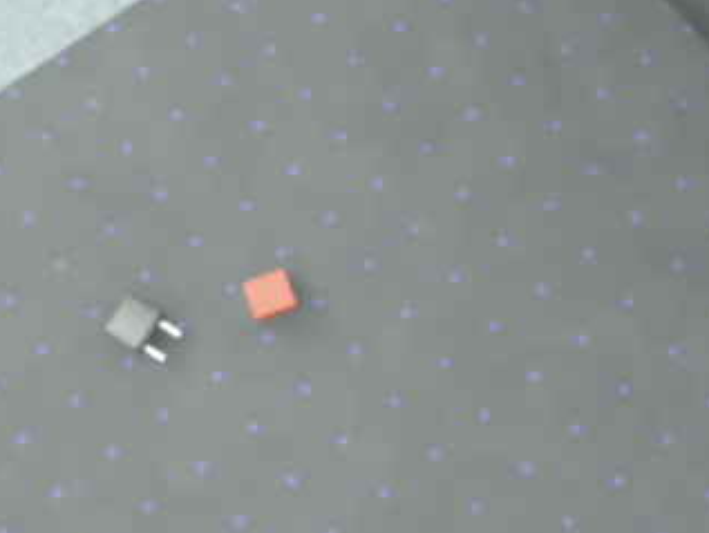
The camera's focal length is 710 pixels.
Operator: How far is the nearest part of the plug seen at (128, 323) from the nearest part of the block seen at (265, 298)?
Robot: 0.050 m
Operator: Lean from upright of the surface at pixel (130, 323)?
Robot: 90 degrees
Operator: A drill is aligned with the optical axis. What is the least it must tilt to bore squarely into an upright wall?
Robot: 76 degrees
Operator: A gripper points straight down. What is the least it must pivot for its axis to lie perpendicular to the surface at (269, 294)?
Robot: 0 degrees
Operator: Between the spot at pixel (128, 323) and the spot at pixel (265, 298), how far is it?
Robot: 0.092 m
